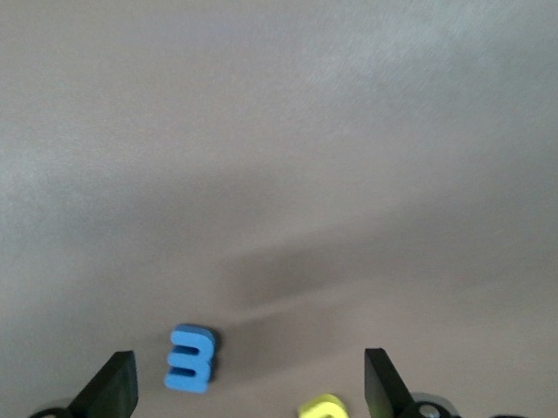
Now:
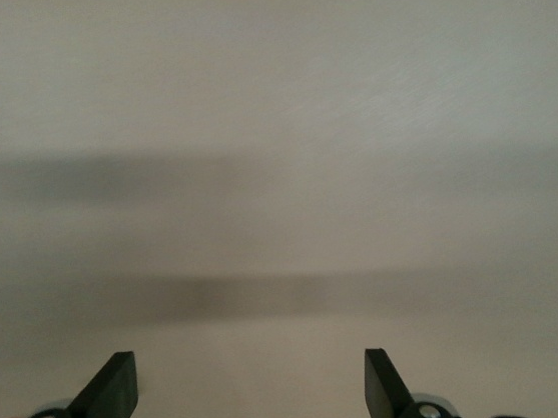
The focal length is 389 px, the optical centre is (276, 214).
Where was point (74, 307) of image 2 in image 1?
[263, 333]
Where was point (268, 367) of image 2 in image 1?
[503, 338]
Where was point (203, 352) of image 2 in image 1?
[423, 342]
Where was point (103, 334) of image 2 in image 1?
[303, 354]
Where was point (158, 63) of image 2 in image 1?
[292, 8]
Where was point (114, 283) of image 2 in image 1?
[302, 292]
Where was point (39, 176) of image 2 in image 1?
[186, 192]
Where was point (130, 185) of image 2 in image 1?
[294, 169]
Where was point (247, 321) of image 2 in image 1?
[467, 291]
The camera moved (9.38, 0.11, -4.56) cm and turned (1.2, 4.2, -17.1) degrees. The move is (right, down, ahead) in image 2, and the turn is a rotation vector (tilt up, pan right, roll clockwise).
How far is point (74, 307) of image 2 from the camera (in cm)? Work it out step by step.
Match in image 1: (263, 333)
Lens distortion: small
With the camera's turn undone = (263, 333) rotated by (-1.2, -4.2, 17.1) degrees = (198, 329)
Disparity in x = 198 − 74 = 124 px
Pixels from centre = 198 − 276 = -78 px
Depth = (focal length × move right − pixels from centre × move ahead) ÷ disparity = (389 × 9.38 − (-78) × (-4.56)) ÷ 124 = (3648.82 − 355.68) ÷ 124 = 3293.14 ÷ 124 = 26.6 cm
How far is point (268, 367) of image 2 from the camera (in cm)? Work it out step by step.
Match in image 1: (503, 338)
Lens distortion: small
With the camera's turn undone = (503, 338) rotated by (-1.2, -4.2, 17.1) degrees = (423, 398)
Disparity in x = 423 − 268 = 155 px
Pixels from centre = 423 − 276 = 147 px
Depth = (focal length × move right − pixels from centre × move ahead) ÷ disparity = (389 × 9.38 − 147 × (-4.56)) ÷ 155 = (3648.82 − (-670.32)) ÷ 155 = 4319.14 ÷ 155 = 27.9 cm
